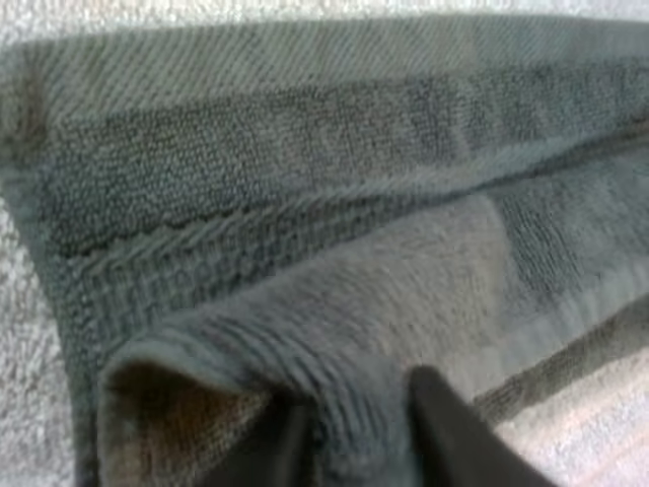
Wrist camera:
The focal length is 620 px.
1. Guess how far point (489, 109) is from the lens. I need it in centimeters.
15.5cm
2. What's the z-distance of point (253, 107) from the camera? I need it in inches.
4.6in
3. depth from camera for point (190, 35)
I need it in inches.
4.3in
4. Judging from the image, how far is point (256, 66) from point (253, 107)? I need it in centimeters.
0.7cm
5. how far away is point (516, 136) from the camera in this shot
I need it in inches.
6.3in
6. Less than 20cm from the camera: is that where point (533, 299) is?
Yes
